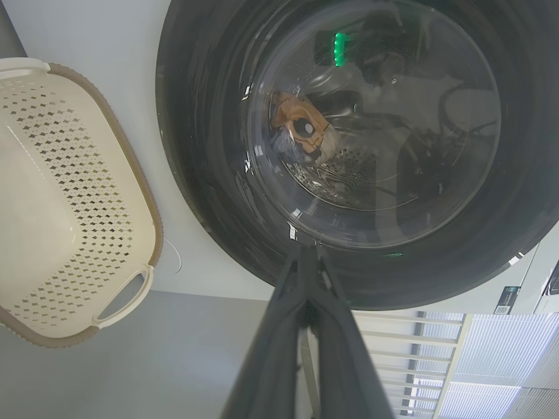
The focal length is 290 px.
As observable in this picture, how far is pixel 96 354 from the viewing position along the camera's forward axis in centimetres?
48.2

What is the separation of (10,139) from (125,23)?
217mm

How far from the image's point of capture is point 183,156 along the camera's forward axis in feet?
1.13

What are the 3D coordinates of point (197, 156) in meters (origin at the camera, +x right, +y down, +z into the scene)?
(-0.093, -0.062, 0.338)

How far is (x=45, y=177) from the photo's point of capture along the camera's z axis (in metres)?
0.43

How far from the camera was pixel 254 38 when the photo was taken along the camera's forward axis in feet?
0.90

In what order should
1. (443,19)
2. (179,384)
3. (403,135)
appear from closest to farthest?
1. (443,19)
2. (403,135)
3. (179,384)

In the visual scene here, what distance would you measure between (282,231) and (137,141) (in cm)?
23.1

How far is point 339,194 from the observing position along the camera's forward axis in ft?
1.39

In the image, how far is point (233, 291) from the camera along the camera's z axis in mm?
525

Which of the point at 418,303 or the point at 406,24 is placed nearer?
the point at 406,24

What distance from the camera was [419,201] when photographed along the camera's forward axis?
1.101 feet

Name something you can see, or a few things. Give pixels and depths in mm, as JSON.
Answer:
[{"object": "door", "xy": [537, 192], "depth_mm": 255}]

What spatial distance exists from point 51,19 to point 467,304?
679 mm

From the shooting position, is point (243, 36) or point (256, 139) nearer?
point (243, 36)

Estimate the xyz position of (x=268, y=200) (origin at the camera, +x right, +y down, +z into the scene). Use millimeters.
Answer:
(-14, -11, 381)

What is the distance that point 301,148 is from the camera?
1.387 feet

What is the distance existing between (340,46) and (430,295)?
331 mm
